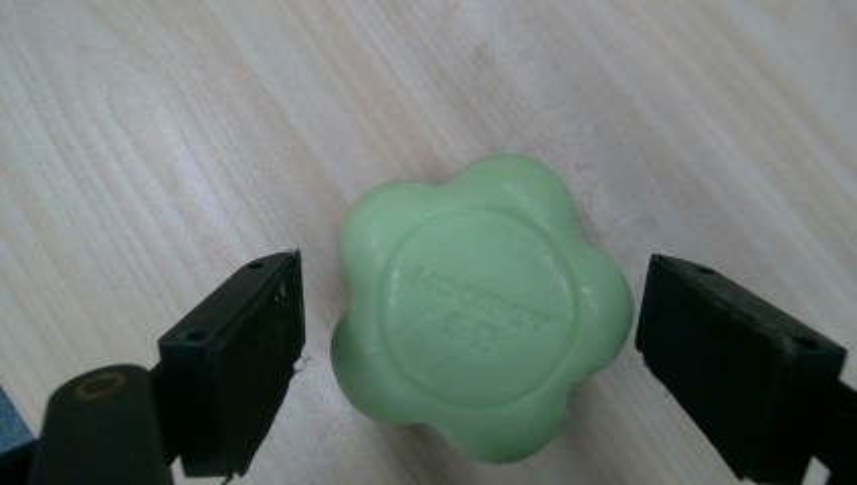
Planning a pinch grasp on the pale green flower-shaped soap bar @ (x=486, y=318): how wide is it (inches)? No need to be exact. 2 inches
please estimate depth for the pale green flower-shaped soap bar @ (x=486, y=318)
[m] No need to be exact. 0.08 meters
